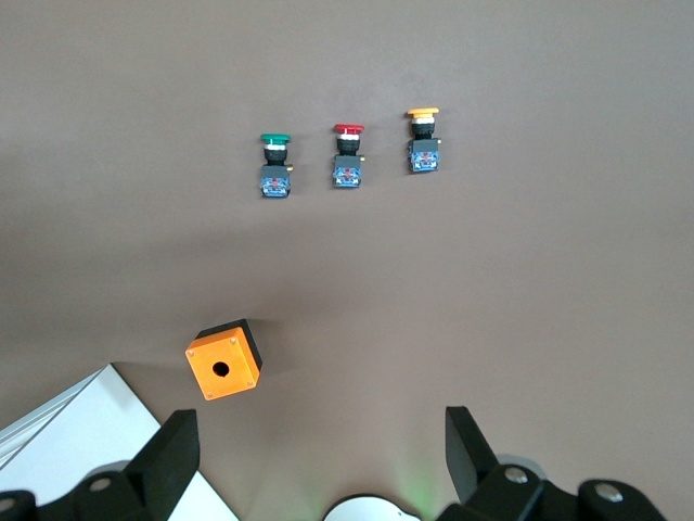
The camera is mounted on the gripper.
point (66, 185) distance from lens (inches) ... 21.4
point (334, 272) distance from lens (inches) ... 23.2
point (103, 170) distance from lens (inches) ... 21.3
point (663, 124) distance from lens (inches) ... 21.8
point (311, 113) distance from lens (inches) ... 21.0
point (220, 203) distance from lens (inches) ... 22.0
